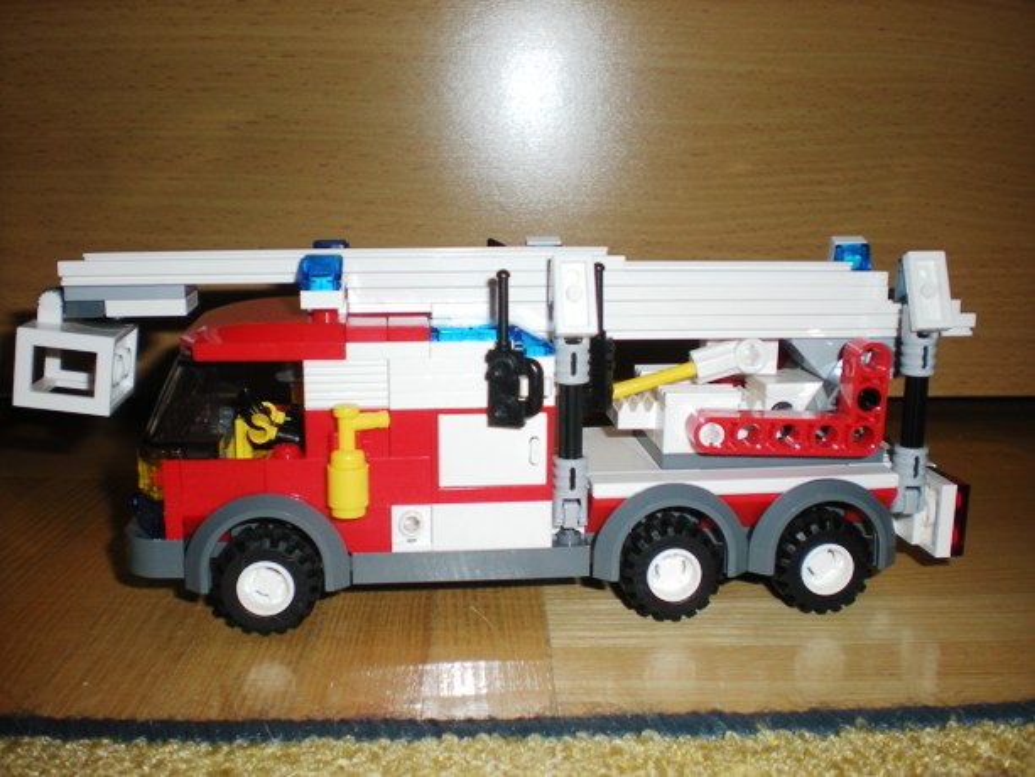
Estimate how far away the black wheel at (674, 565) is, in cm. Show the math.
Edges: (670, 509), (670, 621)
True size ≈ 2.3 cm
Size in the image = 621 − 509 = 112 px
Focal length ≈ 1140 px
Depth = focal length × true size / size in the image = 1140 × 2.3 / 112 = 23.4 cm
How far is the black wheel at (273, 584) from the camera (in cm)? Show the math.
Edges: (266, 522), (266, 634)
True size ≈ 2.2 cm
Size in the image = 634 − 522 = 112 px
Depth = focal length × true size / size in the image = 1140 × 2.2 / 112 = 22.4 cm
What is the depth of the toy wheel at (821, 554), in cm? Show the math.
Edges: (821, 506), (821, 614)
True size ≈ 2.2 cm
Size in the image = 614 − 506 = 108 px
Depth = focal length × true size / size in the image = 1140 × 2.2 / 108 = 23.2 cm
